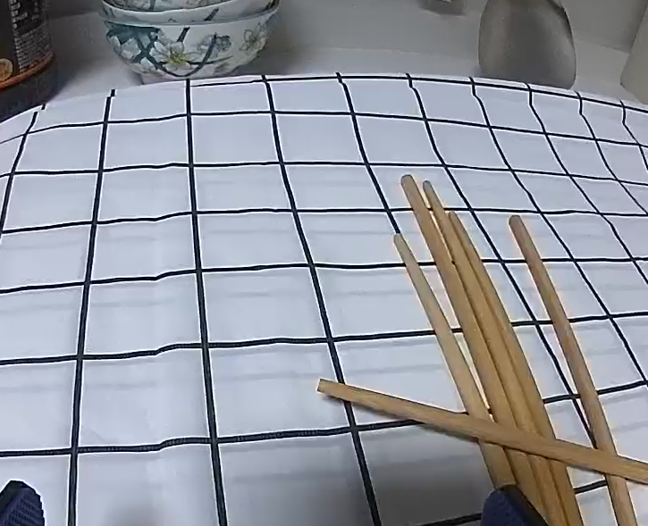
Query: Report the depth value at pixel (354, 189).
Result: 28.1 centimetres.
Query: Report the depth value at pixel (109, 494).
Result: 14.7 centimetres.
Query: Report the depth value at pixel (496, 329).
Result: 22.0 centimetres.
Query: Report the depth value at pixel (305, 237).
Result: 24.8 centimetres.
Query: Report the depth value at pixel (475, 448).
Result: 18.0 centimetres.
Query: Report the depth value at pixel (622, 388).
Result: 21.1 centimetres.
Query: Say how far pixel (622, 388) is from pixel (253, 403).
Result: 15.9 centimetres.
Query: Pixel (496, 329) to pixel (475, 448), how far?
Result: 5.8 centimetres.
